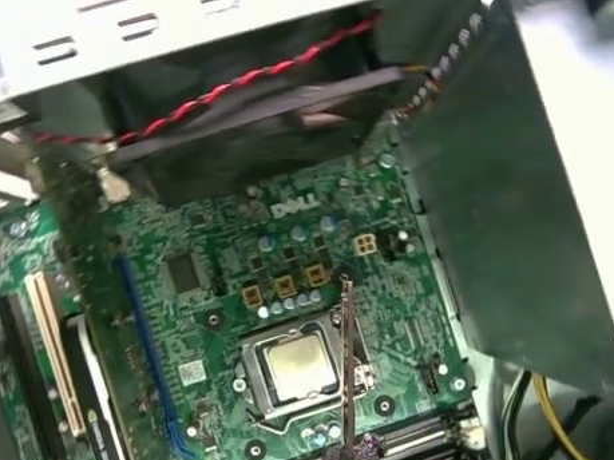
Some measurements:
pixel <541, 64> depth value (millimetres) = 162
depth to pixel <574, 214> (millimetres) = 162
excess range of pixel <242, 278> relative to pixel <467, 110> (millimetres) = 77
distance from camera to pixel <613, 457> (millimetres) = 304
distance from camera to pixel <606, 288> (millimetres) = 158
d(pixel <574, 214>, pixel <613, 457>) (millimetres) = 225
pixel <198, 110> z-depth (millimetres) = 151
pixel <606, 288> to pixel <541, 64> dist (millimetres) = 71
